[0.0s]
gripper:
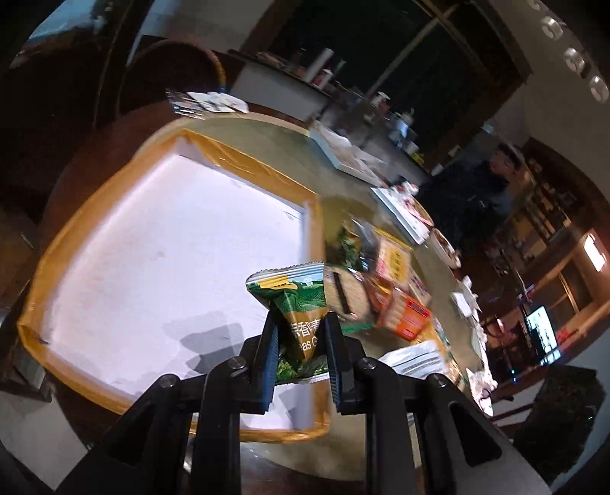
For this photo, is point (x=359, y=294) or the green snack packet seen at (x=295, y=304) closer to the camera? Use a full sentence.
Of point (x=359, y=294) and the green snack packet seen at (x=295, y=304), the lower depth value goes to the green snack packet seen at (x=295, y=304).

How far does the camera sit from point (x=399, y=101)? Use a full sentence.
Along the camera's viewing axis, point (x=399, y=101) is 1.366 m out.

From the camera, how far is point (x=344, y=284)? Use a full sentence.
Seen from the camera, point (x=344, y=284) lies at a depth of 0.293 m.

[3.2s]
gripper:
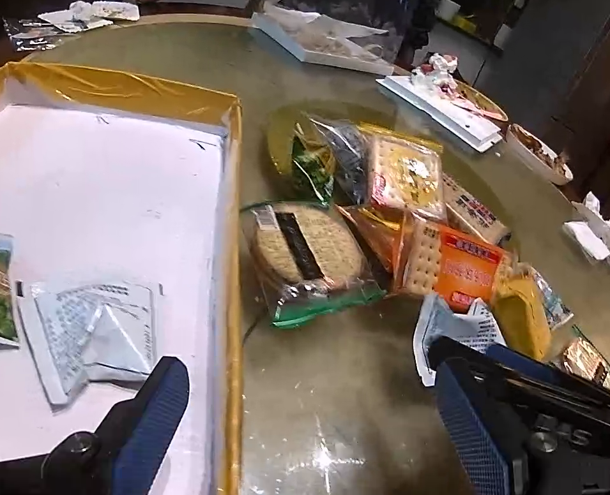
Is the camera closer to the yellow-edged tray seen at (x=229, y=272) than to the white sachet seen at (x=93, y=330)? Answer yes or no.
no

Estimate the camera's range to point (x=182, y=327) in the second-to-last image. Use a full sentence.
Seen from the camera, point (x=182, y=327) in the second-to-last image lies at a depth of 0.163 m.

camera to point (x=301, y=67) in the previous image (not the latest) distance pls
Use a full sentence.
The picture puts point (x=301, y=67) in the previous image (not the latest) at a depth of 1.155 m.

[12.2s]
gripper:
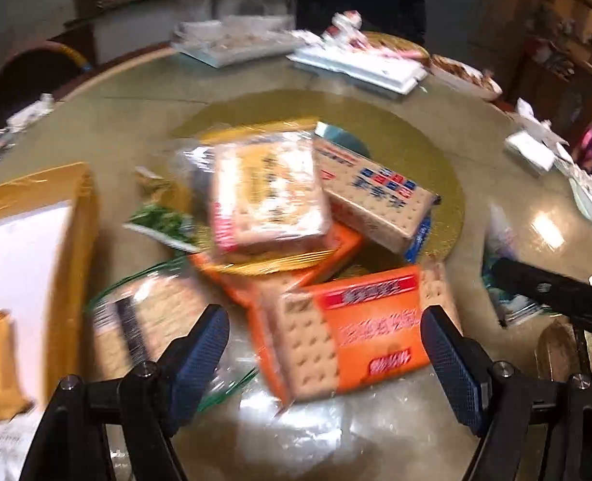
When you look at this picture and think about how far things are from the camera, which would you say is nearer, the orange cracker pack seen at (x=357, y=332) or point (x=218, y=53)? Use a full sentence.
Out of the orange cracker pack seen at (x=357, y=332) and point (x=218, y=53), closest to the camera is the orange cracker pack seen at (x=357, y=332).

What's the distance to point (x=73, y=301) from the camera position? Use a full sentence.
Measured from the camera, point (x=73, y=301) is 0.143 m away.

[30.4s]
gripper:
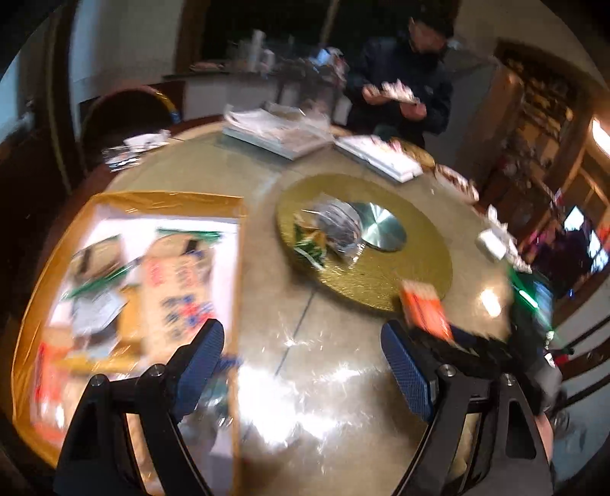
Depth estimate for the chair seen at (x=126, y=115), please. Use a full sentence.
The estimated depth of the chair seen at (x=126, y=115) from the camera is 0.951 m.

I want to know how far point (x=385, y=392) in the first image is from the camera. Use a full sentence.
Point (x=385, y=392) in the first image is at a depth of 0.063 m.

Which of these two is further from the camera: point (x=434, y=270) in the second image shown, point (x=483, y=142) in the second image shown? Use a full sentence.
Comparing how far point (x=434, y=270) in the second image shown and point (x=483, y=142) in the second image shown are from the camera, the farther is point (x=483, y=142) in the second image shown.

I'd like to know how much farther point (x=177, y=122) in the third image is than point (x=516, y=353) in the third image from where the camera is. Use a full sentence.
From the viewpoint, point (x=177, y=122) in the third image is farther than point (x=516, y=353) in the third image by approximately 0.156 m.

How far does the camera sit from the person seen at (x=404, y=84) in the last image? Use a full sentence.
In camera coordinates, the person seen at (x=404, y=84) in the last image has a depth of 0.661 m.

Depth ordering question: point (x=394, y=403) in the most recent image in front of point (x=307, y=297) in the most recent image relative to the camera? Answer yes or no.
yes

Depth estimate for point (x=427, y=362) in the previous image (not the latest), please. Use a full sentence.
Point (x=427, y=362) in the previous image (not the latest) is at a depth of 0.141 m.

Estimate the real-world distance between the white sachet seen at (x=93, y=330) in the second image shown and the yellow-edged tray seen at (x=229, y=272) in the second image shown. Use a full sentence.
The direct distance between the white sachet seen at (x=93, y=330) in the second image shown and the yellow-edged tray seen at (x=229, y=272) in the second image shown works out to 0.072 m.

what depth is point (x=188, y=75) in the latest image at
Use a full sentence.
Relative to the camera, point (x=188, y=75) in the latest image sits at a depth of 0.970 m.

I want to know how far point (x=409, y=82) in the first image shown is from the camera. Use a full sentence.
Point (x=409, y=82) in the first image shown appears at a camera distance of 1.245 m.

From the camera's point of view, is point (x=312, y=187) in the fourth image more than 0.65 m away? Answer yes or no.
no

